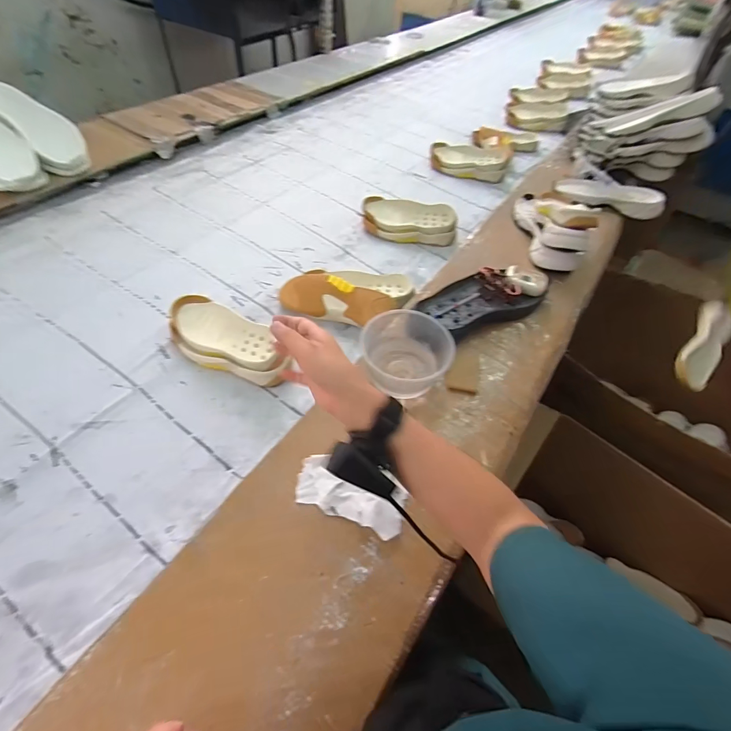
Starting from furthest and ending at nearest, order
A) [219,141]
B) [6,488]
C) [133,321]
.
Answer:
1. [219,141]
2. [133,321]
3. [6,488]

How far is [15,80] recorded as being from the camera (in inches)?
66.92

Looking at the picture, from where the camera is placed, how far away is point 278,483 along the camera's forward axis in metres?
0.474

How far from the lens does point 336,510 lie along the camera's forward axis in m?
0.458

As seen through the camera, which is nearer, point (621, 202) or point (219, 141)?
point (621, 202)

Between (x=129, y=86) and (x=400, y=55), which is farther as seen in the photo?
(x=129, y=86)

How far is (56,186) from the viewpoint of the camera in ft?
2.775

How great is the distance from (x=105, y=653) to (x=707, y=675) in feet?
1.581

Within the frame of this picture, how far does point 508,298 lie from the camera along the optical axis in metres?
0.657

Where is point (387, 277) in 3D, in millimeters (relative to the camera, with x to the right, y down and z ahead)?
(44, -178, 749)

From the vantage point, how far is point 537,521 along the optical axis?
12.55 inches

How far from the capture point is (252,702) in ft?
1.158

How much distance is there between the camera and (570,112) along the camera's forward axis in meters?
1.279

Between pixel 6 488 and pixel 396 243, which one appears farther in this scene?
pixel 396 243

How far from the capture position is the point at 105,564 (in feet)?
1.437

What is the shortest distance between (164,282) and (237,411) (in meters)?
0.340

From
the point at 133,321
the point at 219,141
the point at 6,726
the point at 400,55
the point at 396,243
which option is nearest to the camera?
the point at 6,726

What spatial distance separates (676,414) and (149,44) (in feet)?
9.315

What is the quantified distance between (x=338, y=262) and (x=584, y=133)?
0.824 metres

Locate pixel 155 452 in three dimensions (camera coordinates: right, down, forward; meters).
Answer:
(-0.297, 0.123, 0.522)

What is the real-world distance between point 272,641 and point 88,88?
2594 millimetres

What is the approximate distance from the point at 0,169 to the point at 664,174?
5.145ft

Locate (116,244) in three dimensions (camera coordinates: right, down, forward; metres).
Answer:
(-0.519, -0.252, 0.772)
